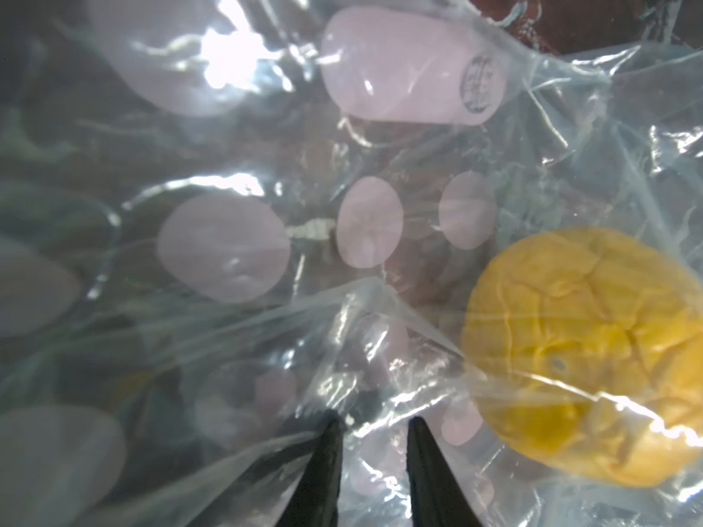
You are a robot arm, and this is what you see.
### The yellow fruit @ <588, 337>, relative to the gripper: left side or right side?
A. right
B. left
A.

